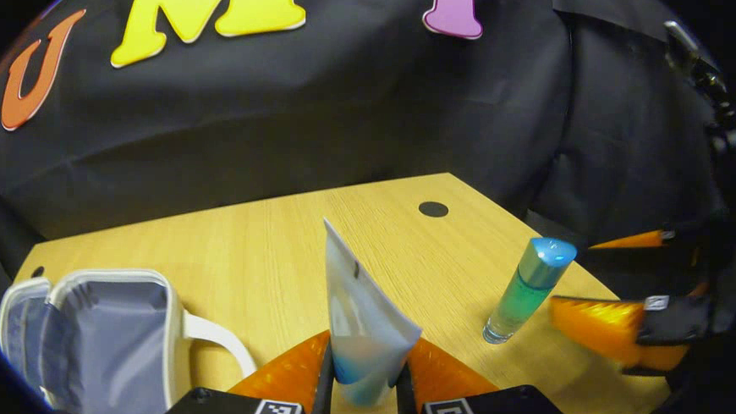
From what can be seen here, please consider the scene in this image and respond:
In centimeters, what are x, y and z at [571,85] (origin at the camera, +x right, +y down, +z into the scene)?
(52.6, -36.7, 47.7)

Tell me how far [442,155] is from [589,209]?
1.326ft

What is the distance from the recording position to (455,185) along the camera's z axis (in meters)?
0.51

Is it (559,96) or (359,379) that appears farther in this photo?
(559,96)

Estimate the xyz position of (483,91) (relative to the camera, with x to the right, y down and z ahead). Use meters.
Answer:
(0.237, -0.275, 0.471)

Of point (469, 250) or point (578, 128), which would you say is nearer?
point (469, 250)

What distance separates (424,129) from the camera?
482mm

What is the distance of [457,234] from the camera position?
1.183 ft

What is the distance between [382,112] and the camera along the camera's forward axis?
0.44 meters

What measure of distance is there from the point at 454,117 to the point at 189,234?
533mm

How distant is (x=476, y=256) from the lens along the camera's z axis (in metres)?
0.32

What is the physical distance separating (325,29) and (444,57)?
22.2 centimetres

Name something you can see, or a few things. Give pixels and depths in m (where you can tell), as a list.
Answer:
- wooden table (270,240): 0.347 m
- slim bottle (528,292): 0.158 m
- small white suitcase (109,342)
- white-and-blue squeeze tube (362,317)

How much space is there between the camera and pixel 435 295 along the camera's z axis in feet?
0.86

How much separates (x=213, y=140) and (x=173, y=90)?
12.5cm

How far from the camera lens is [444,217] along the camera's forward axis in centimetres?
40.4

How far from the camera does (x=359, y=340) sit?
0.09m
